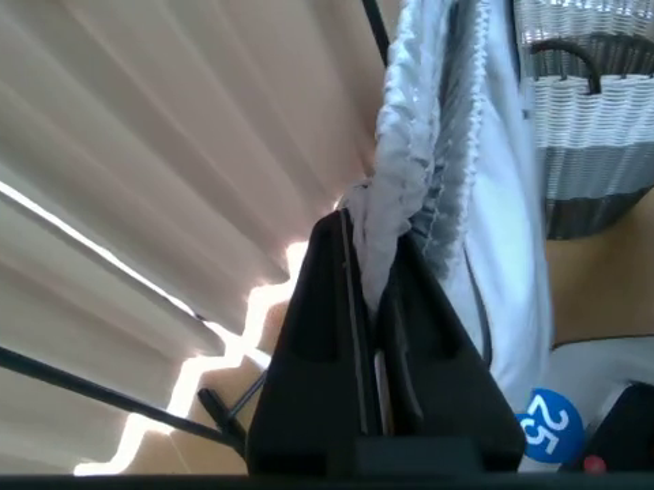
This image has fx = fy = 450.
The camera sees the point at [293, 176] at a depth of 1178 millimeters.
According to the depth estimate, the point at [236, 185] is 1102 millimeters from the camera.
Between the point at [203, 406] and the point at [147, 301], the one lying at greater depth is the point at [203, 406].
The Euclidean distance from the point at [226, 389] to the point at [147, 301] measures 359 millimeters.
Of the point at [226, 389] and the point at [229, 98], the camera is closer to the point at [229, 98].
